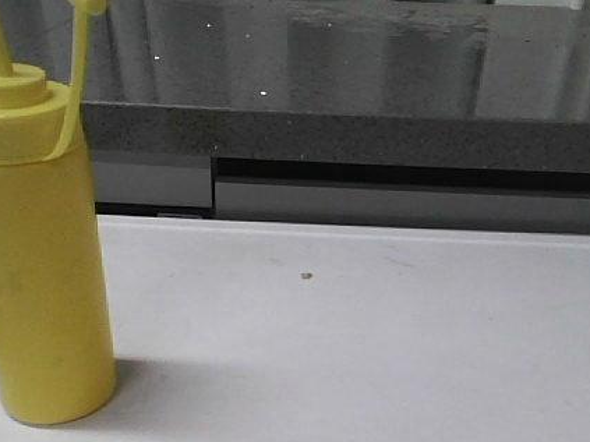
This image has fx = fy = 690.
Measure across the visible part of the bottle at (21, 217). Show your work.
Actual size ≈ 17.5 cm
Edge pixels: (17, 63), (27, 423)
Apparent size = √((27 − 17)² + (423 − 63)²) = 360 px
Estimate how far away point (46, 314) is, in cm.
32.5
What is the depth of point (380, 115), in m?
0.526
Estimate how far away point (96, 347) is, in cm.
35.6
